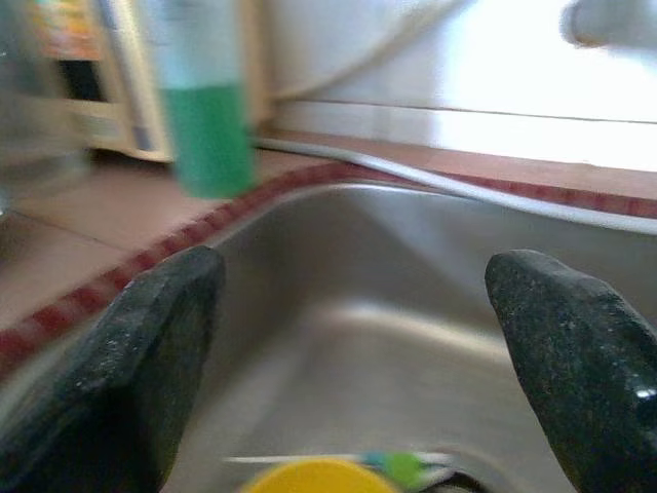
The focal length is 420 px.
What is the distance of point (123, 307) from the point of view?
68 millimetres

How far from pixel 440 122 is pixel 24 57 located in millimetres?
353

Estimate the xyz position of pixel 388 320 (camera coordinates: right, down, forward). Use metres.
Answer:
(0.058, 0.075, 0.396)

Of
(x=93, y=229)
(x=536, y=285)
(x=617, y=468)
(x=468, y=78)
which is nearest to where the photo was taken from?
(x=617, y=468)

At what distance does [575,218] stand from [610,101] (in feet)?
0.377

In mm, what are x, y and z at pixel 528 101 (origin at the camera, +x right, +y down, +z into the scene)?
(170, -120, 351)

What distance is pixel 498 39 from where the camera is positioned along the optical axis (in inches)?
13.42

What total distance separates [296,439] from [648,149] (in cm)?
35.6

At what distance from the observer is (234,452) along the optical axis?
0.300 meters

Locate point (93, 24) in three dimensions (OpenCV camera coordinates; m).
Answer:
(-0.171, -0.159, 0.300)

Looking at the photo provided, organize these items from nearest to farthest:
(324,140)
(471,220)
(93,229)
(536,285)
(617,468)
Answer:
(617,468)
(536,285)
(93,229)
(471,220)
(324,140)

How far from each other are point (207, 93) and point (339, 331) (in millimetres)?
236

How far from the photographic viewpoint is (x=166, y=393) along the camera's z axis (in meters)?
0.068

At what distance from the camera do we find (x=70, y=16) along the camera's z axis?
1.015 feet

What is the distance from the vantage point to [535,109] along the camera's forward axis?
13.81 inches

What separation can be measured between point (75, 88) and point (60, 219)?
0.396ft

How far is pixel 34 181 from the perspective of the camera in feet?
1.125

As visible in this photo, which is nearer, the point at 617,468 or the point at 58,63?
the point at 617,468

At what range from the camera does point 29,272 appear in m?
0.240

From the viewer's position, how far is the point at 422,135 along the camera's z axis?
406mm

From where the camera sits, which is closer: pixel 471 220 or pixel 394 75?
pixel 471 220

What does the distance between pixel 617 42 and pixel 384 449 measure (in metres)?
0.346

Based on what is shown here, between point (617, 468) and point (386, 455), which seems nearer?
point (617, 468)
